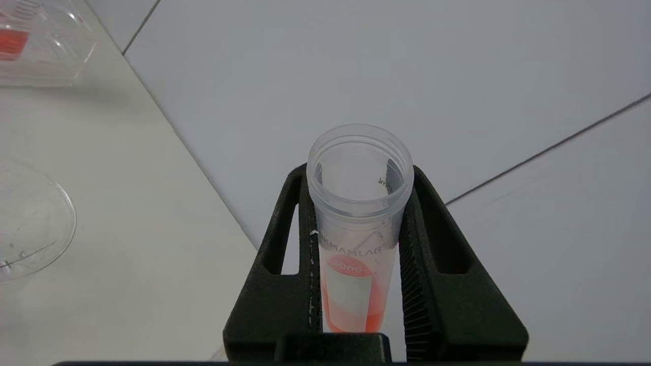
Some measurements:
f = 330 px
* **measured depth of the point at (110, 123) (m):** 0.380
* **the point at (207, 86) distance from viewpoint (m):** 0.418
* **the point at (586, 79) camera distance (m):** 0.278
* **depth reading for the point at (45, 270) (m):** 0.260
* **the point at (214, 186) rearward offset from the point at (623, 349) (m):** 0.131
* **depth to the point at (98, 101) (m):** 0.384
